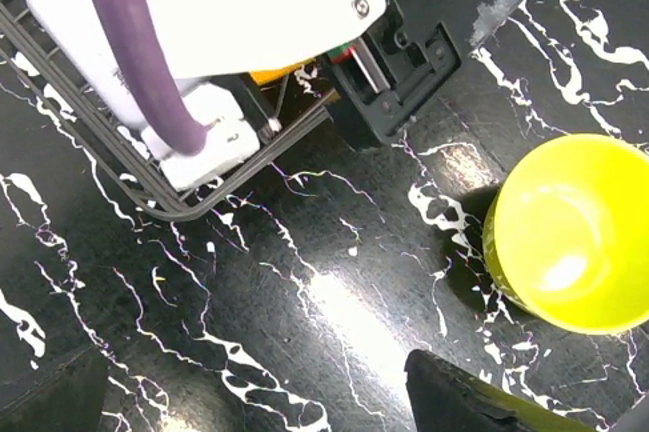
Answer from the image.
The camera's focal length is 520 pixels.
Query: Work out how far left or right the yellow bowl seen at x=587, y=231 is from the claw. Round it.
Result: Around 21 centimeters to the right.
Query: What's the approach-axis offset to the yellow bowl seen at x=587, y=231 from the fingertips? Round it.
Result: The yellow bowl seen at x=587, y=231: 16 centimeters.
